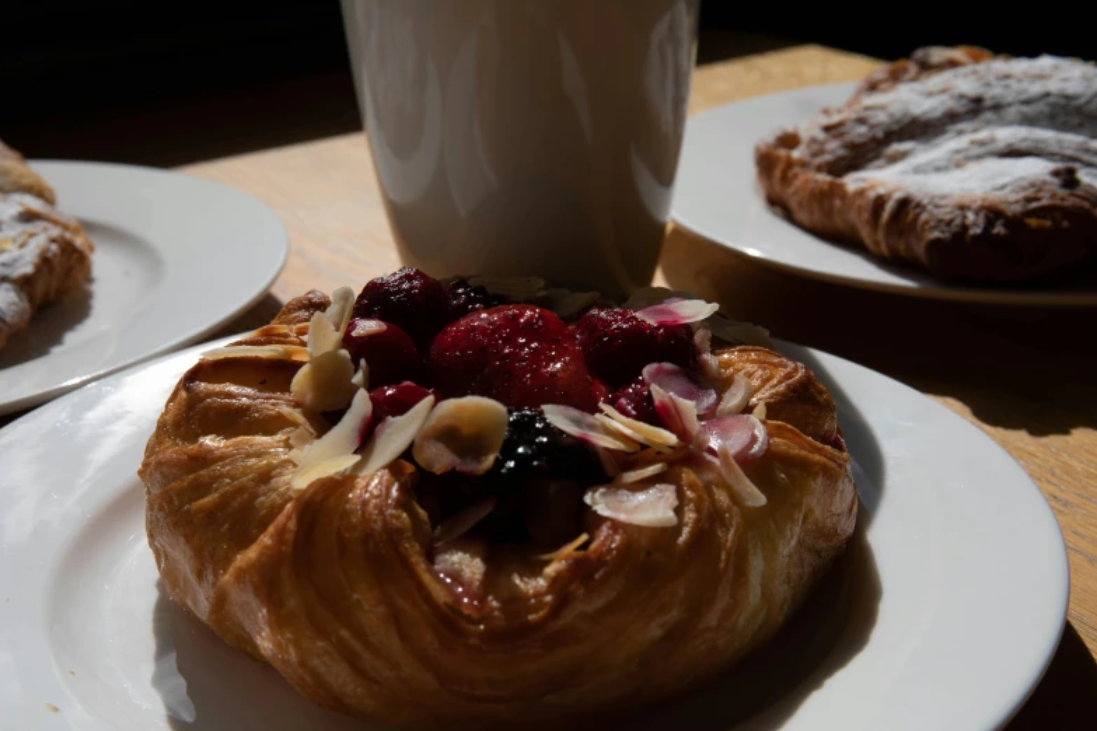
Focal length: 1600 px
What's the z-distance of the blackberry at (544,453) from the camera? Reply in plain English.
I'd estimate 224 mm.
Actual length of the pastry at (492,499), please. Reply in plain English.
My estimate is 99 mm.
Depth reading at the raspberry at (512,359)? Reply in plain English.
Its depth is about 245 mm.
